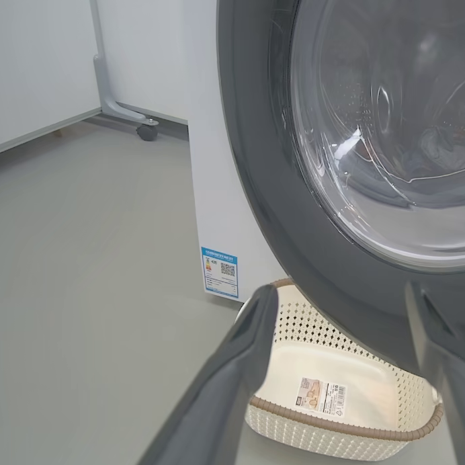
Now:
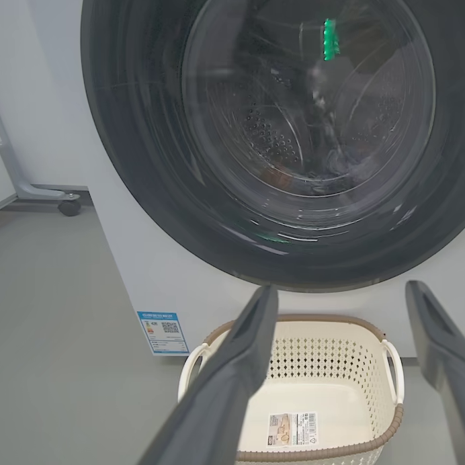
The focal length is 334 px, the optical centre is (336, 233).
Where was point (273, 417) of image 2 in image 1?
[304, 380]
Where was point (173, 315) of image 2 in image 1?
[234, 258]
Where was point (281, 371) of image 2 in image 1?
[314, 337]
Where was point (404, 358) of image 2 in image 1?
hidden
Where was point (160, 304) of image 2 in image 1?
[223, 246]
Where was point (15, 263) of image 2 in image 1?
[91, 173]
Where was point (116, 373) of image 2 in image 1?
[167, 298]
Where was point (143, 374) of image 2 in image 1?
[191, 306]
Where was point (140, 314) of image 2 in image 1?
[203, 249]
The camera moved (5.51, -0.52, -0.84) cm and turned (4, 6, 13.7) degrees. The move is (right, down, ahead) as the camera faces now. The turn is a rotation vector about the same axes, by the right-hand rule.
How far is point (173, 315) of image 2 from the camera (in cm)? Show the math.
Same point in image 1: (234, 258)
Lens distortion: small
With the camera's turn undone = (234, 258) rotated by (-4, -6, -13.7) degrees = (206, 312)
Shift in x = 206 - 173 = 33 px
Pixels from centre = 206 - 336 = -130 px
Depth = (focal length * move right - pixels from centre * move ahead) / shift = (334 * 5.51 - (-130) * (-0.84)) / 33 = (1840.34 - 109.2) / 33 = 1731.14 / 33 = 52.5 cm
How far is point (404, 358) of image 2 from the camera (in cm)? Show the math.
Same point in image 1: hidden, so can't triangulate
Depth by eye: about 61.7 cm
